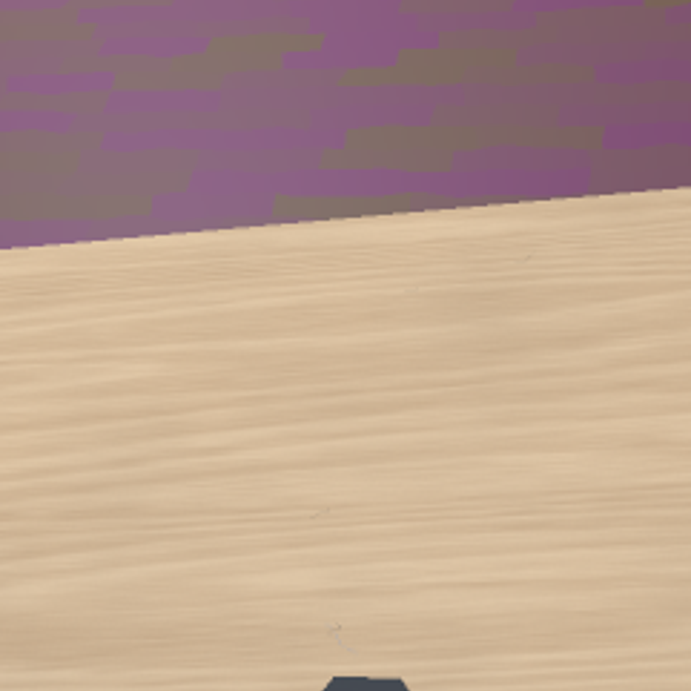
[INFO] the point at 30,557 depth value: 10.4 in
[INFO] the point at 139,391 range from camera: 11.7 in
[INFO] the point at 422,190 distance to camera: 13.7 in
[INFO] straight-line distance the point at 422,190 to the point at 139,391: 3.7 in
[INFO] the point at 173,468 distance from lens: 11.0 in
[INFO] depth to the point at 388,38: 16.0 in
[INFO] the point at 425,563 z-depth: 10.1 in
